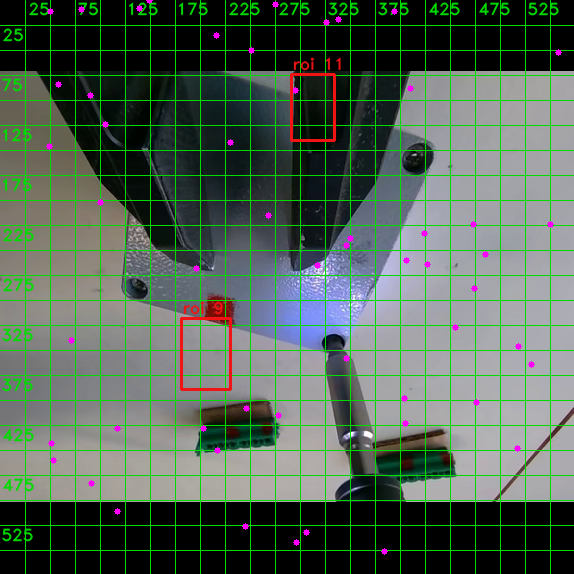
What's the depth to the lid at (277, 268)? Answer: 10.4cm
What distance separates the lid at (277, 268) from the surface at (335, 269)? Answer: 1.7cm
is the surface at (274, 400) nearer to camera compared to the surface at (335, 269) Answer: no
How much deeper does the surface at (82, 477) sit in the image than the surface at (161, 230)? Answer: 17.7cm
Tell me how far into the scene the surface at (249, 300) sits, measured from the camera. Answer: 10.9cm
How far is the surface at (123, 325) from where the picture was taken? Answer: 18.7cm
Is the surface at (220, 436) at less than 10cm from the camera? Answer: no
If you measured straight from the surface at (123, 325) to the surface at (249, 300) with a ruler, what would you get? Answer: 10.9cm
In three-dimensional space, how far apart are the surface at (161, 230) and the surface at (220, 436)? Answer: 16.0cm
